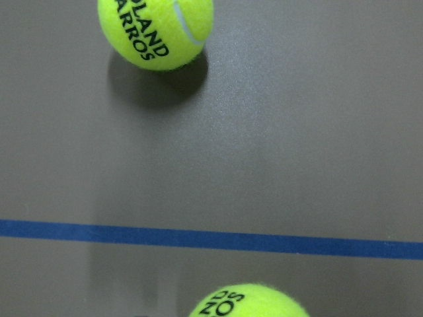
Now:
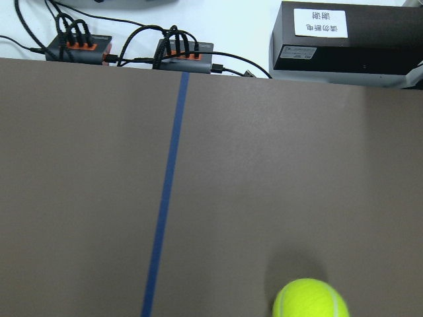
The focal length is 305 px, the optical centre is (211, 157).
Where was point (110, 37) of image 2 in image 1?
out of view
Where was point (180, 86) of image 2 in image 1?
out of view
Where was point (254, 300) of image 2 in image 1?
[95, 40]
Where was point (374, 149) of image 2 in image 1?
out of view
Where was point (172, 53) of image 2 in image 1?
out of view
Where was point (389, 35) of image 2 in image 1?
out of view
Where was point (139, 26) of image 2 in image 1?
out of view
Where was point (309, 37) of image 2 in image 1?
out of view
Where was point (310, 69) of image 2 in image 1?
out of view
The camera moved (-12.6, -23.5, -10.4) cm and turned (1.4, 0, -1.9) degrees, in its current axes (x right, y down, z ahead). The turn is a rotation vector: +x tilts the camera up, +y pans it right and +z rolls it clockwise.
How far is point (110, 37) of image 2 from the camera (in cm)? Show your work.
In image 1: out of view, so can't triangulate
Estimated depth ≈ 50.7 cm
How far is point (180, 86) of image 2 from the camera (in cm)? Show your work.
In image 1: out of view, so can't triangulate
Estimated depth ≈ 39.6 cm
